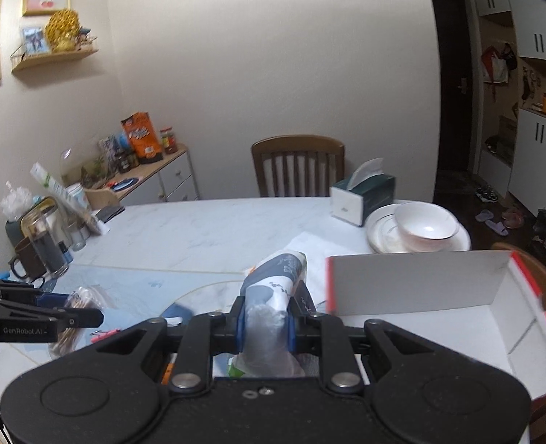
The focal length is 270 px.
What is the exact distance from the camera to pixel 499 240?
4.917 feet

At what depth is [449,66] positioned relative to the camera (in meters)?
2.02

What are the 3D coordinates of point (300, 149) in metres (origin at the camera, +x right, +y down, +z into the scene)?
(0.128, -0.338, 1.228)

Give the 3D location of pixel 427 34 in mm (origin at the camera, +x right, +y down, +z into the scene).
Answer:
(699, -864, 861)

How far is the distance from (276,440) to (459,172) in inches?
130.49

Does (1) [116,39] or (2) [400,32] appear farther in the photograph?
(1) [116,39]

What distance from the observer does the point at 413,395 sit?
4.5 cm

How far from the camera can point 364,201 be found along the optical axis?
530 mm

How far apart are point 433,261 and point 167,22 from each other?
58.07 inches

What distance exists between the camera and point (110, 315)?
1.338 ft

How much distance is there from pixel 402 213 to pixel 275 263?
36.1 centimetres

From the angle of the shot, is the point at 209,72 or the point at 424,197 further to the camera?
the point at 424,197

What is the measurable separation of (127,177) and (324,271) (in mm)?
993

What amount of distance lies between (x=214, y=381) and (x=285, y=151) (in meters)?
1.27

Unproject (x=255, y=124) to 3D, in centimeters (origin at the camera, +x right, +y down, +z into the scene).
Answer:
(-8.1, -47.3, 125.5)

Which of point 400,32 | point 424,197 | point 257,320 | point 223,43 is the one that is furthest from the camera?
point 424,197

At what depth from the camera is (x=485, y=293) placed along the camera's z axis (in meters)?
0.30

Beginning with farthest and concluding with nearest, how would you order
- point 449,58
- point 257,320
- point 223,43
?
point 449,58
point 223,43
point 257,320

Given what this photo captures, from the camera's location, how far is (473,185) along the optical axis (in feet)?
7.39

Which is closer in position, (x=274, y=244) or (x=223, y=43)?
(x=274, y=244)

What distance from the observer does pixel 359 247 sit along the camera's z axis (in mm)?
500

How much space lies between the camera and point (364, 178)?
1.862 ft

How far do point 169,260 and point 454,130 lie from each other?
3.04 meters
